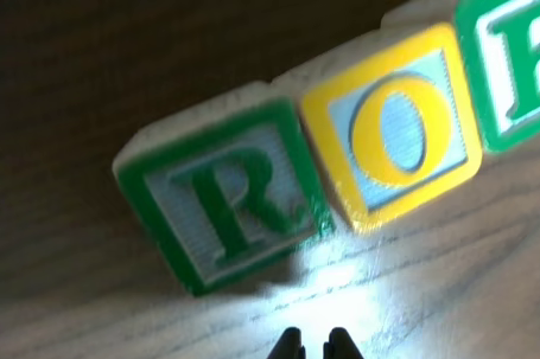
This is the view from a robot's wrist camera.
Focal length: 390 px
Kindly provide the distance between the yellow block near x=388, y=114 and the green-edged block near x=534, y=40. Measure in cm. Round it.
around 3 cm
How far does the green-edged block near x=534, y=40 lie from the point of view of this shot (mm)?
around 69 mm
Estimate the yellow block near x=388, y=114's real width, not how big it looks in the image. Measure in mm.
around 29 mm
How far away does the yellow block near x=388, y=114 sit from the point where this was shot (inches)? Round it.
around 3 in
